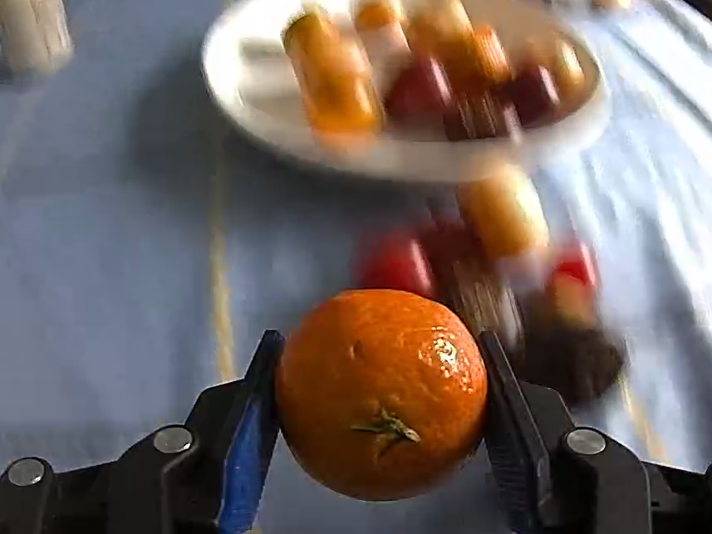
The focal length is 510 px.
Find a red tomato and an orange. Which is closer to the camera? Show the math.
Red tomato: at (395, 262), depth ≈ 19.6 cm
Orange: at (380, 377), depth ≈ 8.8 cm
Compare the depths: 8.8 < 19.6
Closer to the camera: orange
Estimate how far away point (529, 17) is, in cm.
36.7
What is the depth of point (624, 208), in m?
0.266
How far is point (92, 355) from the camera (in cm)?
18.9
